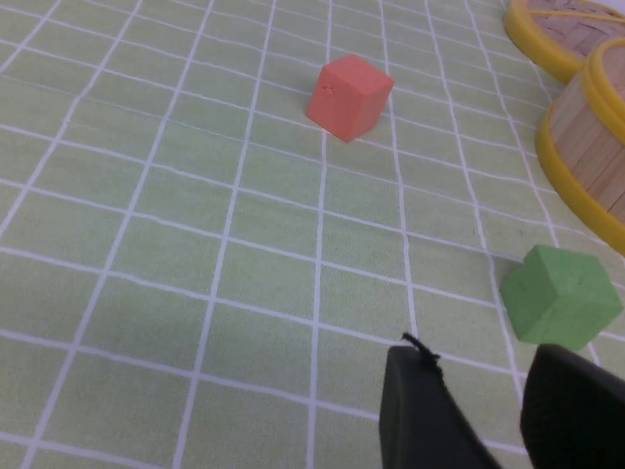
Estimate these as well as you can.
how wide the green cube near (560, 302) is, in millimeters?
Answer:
Around 54 mm across.
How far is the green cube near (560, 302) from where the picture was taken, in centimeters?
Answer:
Roughly 26.6 cm from the viewpoint.
